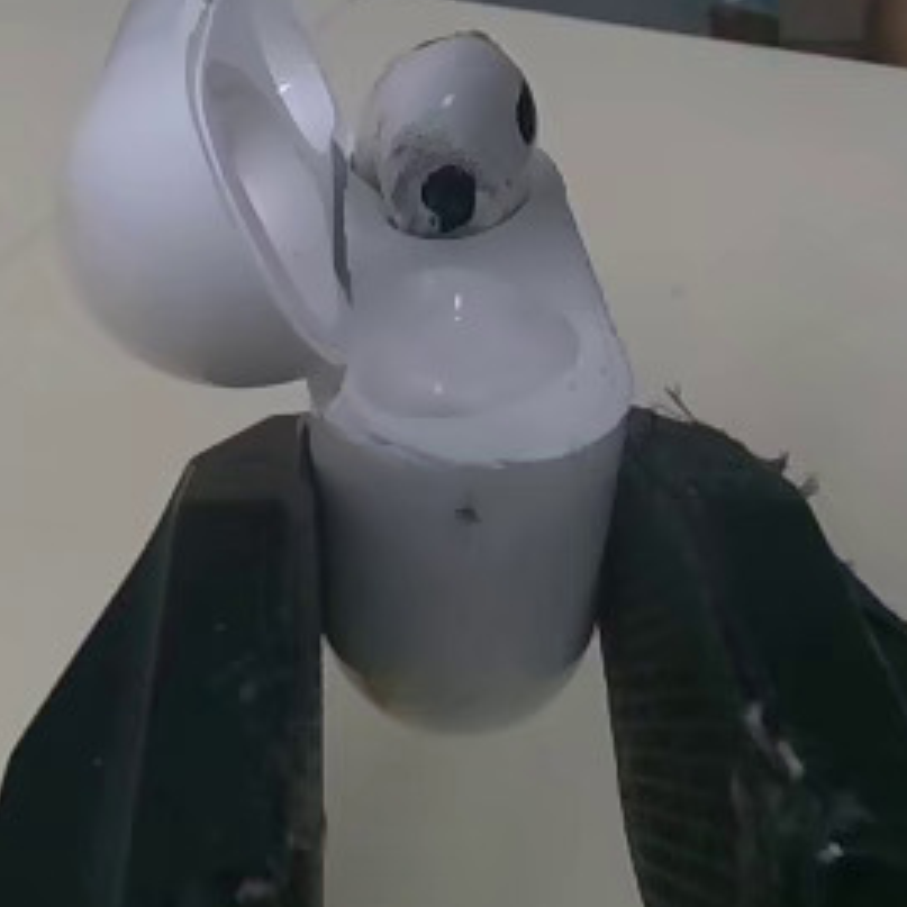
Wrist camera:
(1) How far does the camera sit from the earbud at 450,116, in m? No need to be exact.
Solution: 0.09 m
